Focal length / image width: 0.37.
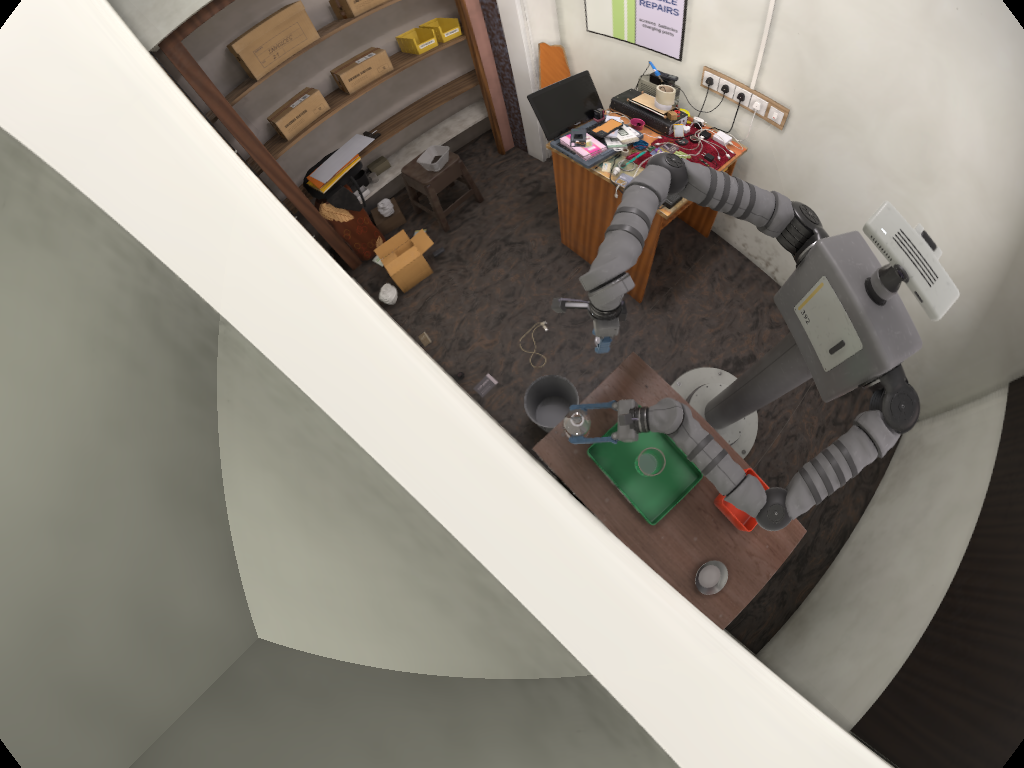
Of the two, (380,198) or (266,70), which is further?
(380,198)

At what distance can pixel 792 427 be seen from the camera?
162.8 centimetres

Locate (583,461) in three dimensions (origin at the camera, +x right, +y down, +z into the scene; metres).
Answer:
(0.199, 0.216, 1.019)

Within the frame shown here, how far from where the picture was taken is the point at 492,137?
264.6 cm

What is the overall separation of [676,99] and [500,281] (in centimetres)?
145.9

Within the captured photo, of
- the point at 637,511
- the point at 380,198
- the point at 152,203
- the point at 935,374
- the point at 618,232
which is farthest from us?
the point at 380,198

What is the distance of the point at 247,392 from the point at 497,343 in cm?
186.6

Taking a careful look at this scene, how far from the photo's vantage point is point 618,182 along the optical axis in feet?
4.421

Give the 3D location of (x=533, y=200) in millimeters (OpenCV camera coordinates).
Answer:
(146, -1246, 2340)

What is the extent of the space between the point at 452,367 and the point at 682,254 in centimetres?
153.7

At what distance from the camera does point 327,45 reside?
4.452 feet

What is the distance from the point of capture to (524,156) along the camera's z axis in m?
2.503

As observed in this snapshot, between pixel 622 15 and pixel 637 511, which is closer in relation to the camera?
pixel 637 511

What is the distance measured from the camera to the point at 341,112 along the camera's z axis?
70.48 inches

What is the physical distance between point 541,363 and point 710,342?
946 millimetres

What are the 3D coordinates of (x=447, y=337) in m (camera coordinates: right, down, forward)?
(-0.370, -0.267, 2.124)

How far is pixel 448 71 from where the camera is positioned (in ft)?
6.610

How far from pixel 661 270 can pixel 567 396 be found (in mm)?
969

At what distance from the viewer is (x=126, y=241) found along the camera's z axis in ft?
0.513

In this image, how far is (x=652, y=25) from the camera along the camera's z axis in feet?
3.749

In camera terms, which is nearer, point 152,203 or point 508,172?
point 152,203

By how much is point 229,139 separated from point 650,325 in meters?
2.677

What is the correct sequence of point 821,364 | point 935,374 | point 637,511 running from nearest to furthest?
1. point 821,364
2. point 637,511
3. point 935,374
